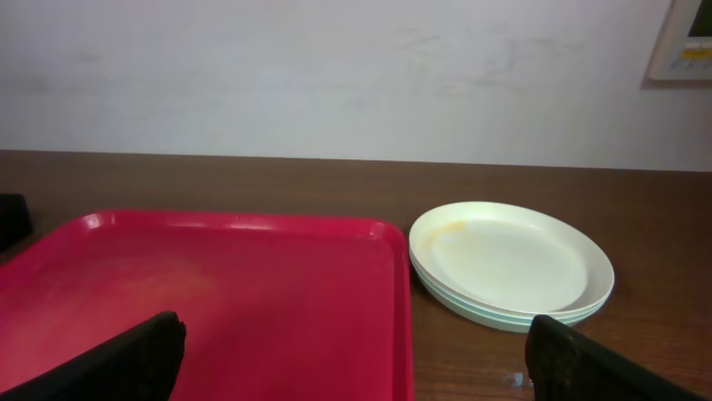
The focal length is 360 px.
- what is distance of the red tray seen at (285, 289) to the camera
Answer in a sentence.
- The camera is separated from the red tray by 351 millimeters.
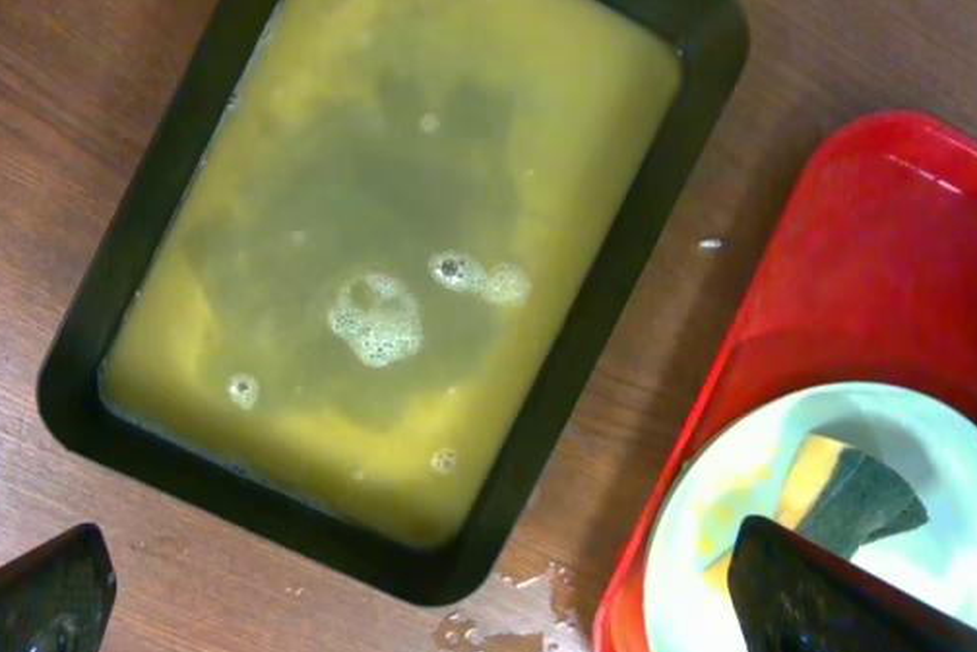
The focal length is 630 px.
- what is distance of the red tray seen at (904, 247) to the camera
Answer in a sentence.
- The camera is separated from the red tray by 299 millimeters.
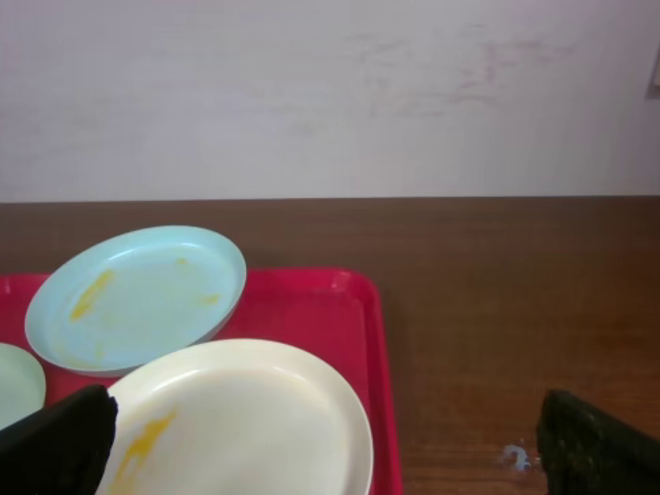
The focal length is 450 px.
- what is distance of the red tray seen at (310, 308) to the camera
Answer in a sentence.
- The camera is separated from the red tray by 405 millimeters.
